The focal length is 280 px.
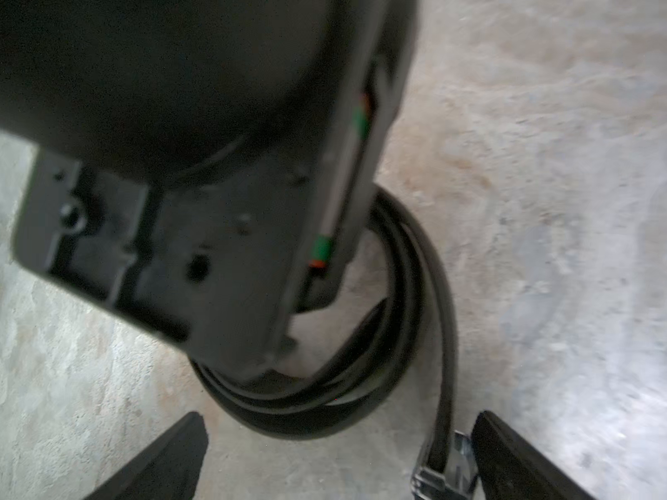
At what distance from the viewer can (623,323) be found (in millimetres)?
98

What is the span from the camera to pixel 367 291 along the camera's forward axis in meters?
0.138

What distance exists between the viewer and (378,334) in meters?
0.121

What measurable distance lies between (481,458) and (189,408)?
0.166 metres

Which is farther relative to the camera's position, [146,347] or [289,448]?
[146,347]

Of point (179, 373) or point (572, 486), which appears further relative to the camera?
point (179, 373)

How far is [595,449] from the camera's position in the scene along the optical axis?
96 mm

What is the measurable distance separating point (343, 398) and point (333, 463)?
0.034m

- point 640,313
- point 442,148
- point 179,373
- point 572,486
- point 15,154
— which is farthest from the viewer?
point 15,154

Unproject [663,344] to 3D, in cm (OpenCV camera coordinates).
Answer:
(11.5, 3.1, 9.3)

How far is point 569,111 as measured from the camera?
11.5cm

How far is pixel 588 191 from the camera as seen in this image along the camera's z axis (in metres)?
0.108

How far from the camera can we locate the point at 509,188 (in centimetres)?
11.9

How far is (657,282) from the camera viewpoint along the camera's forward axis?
96 mm

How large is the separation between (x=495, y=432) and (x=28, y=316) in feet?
1.262

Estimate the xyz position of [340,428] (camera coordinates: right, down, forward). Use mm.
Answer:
(3, 77, 125)

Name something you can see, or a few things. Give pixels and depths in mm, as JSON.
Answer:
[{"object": "coil", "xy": [333, 402], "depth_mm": 127}]
